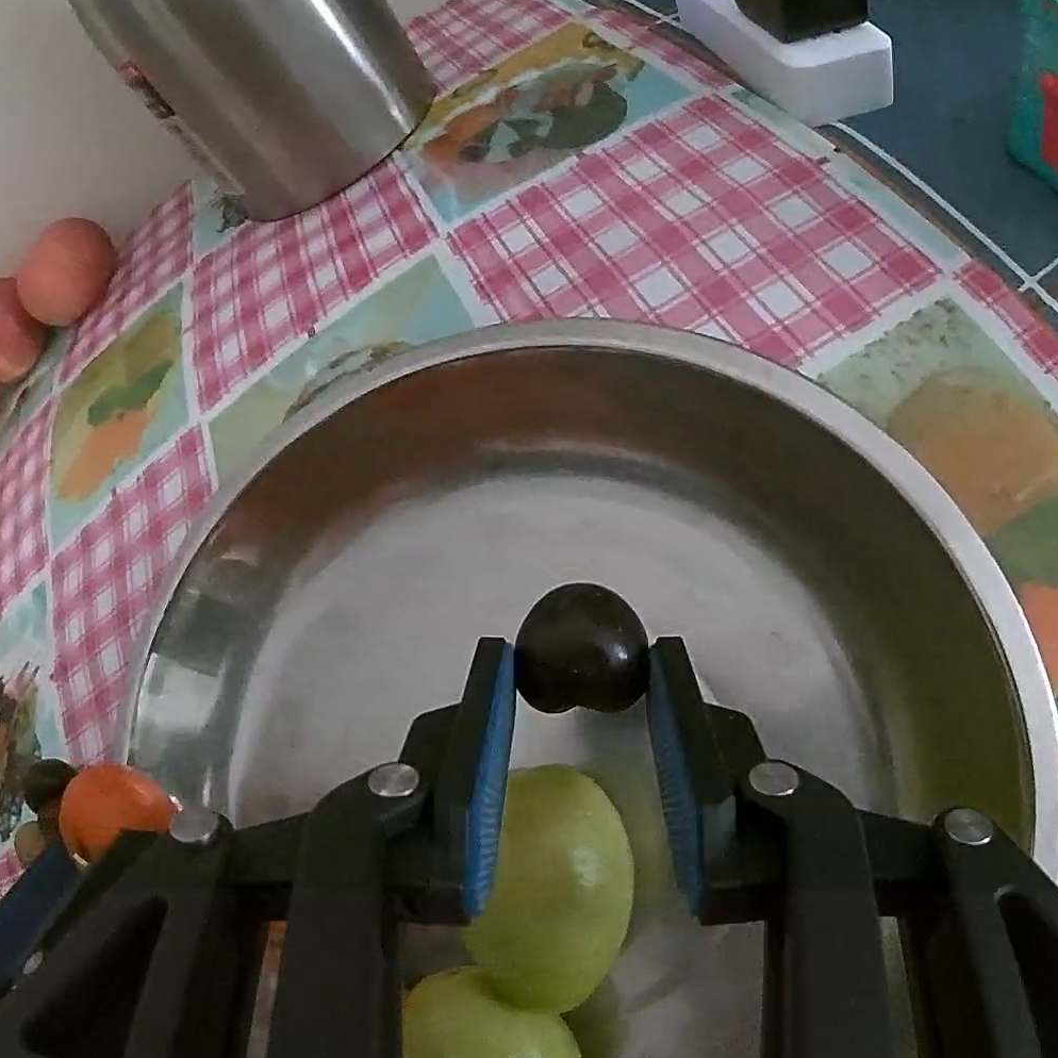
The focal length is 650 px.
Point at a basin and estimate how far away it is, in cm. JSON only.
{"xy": [943, 511], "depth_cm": 10.8}
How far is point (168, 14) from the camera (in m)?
0.173
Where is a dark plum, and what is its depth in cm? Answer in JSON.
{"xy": [584, 650], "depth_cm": 11.5}
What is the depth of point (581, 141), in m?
0.227
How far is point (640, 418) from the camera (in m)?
0.152
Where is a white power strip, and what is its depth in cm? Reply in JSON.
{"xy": [790, 56], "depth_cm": 18.2}
